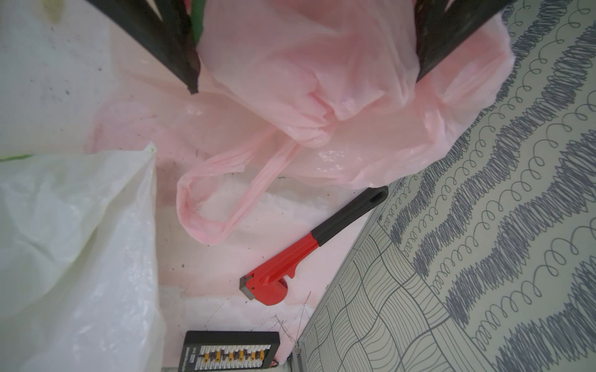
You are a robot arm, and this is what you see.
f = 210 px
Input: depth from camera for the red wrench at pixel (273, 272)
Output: Approx. 11 in
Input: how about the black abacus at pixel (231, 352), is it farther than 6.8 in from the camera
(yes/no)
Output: Yes
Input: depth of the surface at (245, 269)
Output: Approx. 11 in
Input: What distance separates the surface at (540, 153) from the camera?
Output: Approx. 7 in
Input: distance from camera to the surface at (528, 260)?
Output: Approx. 7 in
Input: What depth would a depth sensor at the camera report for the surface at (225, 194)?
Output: Approx. 9 in
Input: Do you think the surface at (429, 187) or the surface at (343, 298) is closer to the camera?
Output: The surface at (429, 187)
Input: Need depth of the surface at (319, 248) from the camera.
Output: Approx. 11 in
